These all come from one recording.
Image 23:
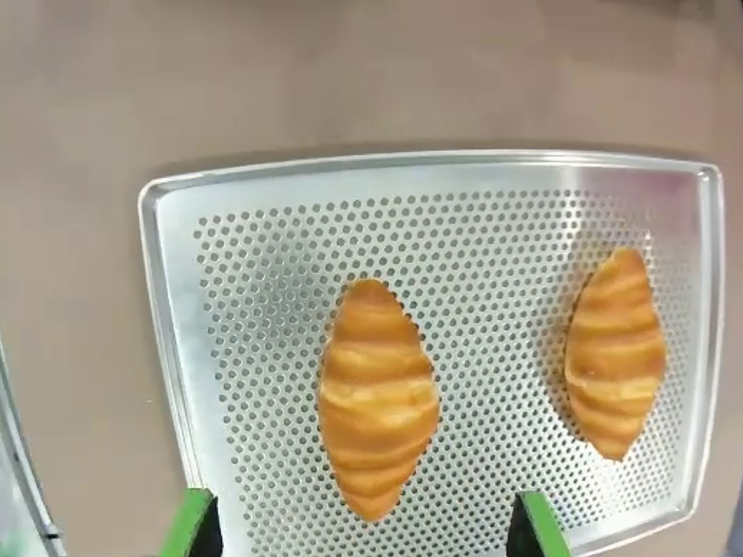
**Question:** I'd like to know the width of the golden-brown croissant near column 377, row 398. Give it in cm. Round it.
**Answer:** 7 centimeters

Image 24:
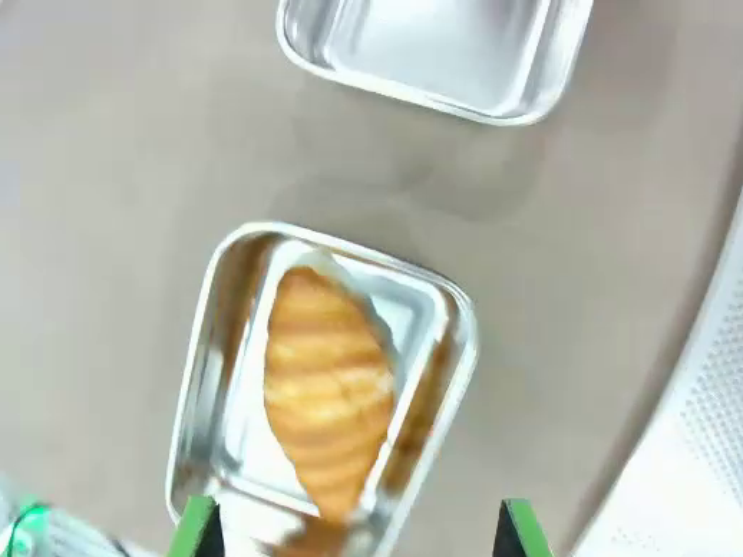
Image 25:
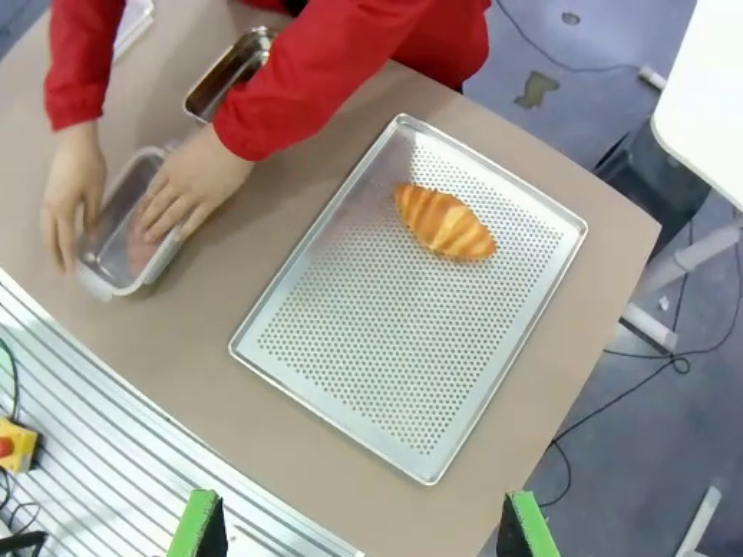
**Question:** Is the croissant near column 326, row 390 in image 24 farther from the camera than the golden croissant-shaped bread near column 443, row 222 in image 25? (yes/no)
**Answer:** no

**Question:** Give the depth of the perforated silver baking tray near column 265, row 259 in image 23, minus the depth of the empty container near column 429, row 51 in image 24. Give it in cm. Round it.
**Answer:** 6 centimeters

